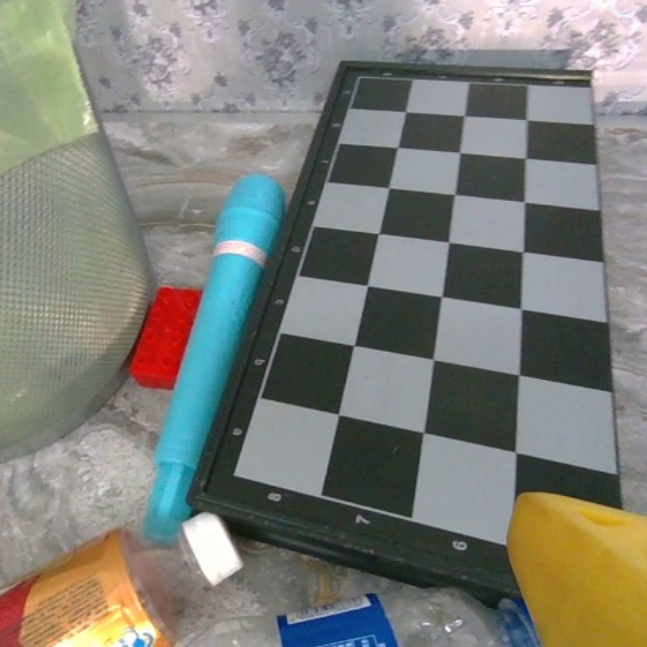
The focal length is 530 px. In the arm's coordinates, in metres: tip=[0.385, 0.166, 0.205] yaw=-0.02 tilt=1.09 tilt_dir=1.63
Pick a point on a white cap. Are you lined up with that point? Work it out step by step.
White cap: at (206, 535)
Going straight down, the gripper lands at: (307, 623)
Offset right in the picture ≈ -0.042 m
Offset up in the picture ≈ 0.036 m
Picture right, in the arm's axes = (cos(yaw), sin(yaw)) = (cos(-0.02), sin(-0.02)) = (1.000, -0.020)
Picture up, in the arm's axes = (-sin(yaw), cos(yaw)) = (0.020, 1.000)
Move = offset right · picture right + offset up · picture up = -0.042 · (1.000, -0.020) + 0.036 · (0.020, 1.000) = (-0.041, 0.037) m
New position = tip + move = (0.385, 0.166) + (-0.041, 0.037) = (0.344, 0.203) m
Distance to move = √((-0.041)² + 0.037²) = 0.055 m
Lined up (within 0.02 m)? 0.055 ≥ 0.02, so no
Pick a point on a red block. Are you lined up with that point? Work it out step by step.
Red block: at (161, 344)
Going straight down, the gripper lands at: (307, 623)
Offset right in the picture ≈ -0.078 m
Offset up in the picture ≈ 0.153 m
Picture right, in the arm's axes = (cos(yaw), sin(yaw)) = (cos(-0.02), sin(-0.02)) = (1.000, -0.020)
Picture up, in the arm's axes = (-sin(yaw), cos(yaw)) = (0.020, 1.000)
Move = offset right · picture right + offset up · picture up = -0.078 · (1.000, -0.020) + 0.153 · (0.020, 1.000) = (-0.075, 0.155) m
New position = tip + move = (0.385, 0.166) + (-0.075, 0.155) = (0.310, 0.321) m
Distance to move = √((-0.075)² + 0.155²) = 0.172 m
Lined up (within 0.02 m)? 0.172 ≥ 0.02, so no
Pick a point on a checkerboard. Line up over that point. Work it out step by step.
Checkerboard: at (422, 380)
Going straight down, the gripper lands at: (307, 623)
Offset right in the picture ≈ 0.064 m
Offset up in the picture ≈ 0.103 m
Picture right, in the arm's axes = (cos(yaw), sin(yaw)) = (cos(-0.02), sin(-0.02)) = (1.000, -0.020)
Picture up, in the arm's axes = (-sin(yaw), cos(yaw)) = (0.020, 1.000)
Move = offset right · picture right + offset up · picture up = 0.064 · (1.000, -0.020) + 0.103 · (0.020, 1.000) = (0.066, 0.102) m
New position = tip + move = (0.385, 0.166) + (0.066, 0.102) = (0.451, 0.268) m
Distance to move = √(0.066² + 0.102²) = 0.121 m
Lined up to begin with (within 0.02 m)? 0.121 ≥ 0.02, so no
